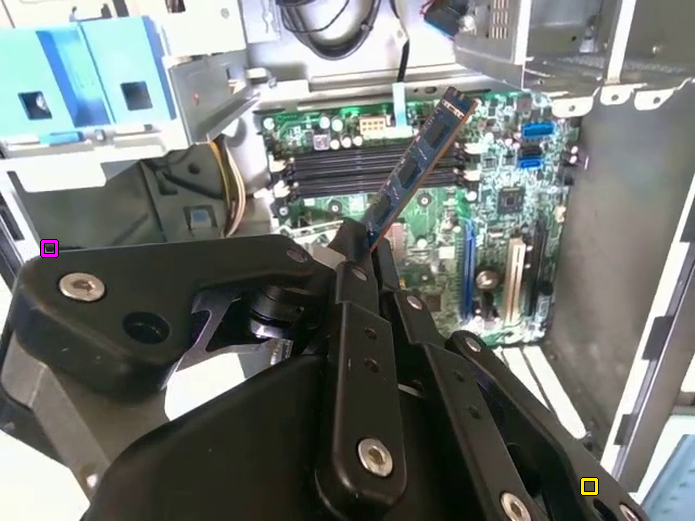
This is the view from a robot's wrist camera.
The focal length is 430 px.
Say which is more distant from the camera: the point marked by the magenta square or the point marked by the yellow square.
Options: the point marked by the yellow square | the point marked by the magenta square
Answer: the point marked by the magenta square
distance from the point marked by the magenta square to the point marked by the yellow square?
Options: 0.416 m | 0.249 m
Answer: 0.249 m
